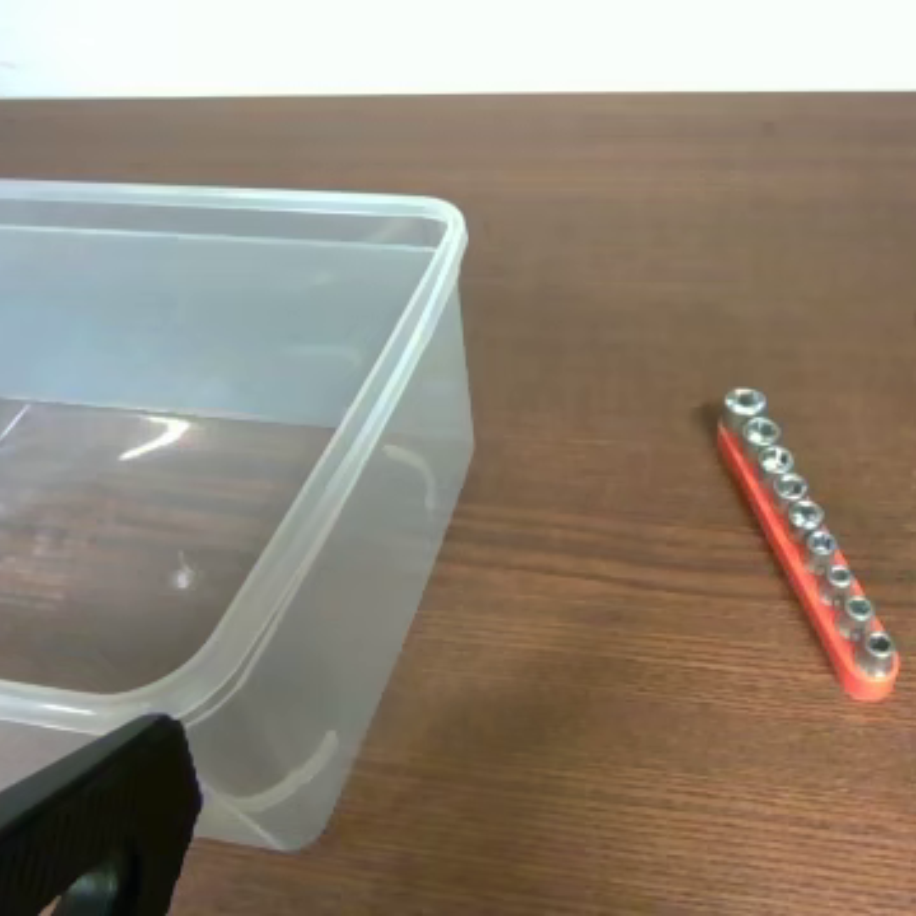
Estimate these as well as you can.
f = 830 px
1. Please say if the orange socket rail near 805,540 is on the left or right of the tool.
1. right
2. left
1
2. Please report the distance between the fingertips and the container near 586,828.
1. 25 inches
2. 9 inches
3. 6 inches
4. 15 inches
3
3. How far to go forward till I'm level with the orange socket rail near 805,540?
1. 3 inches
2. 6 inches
2
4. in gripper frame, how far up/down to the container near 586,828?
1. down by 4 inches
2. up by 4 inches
1
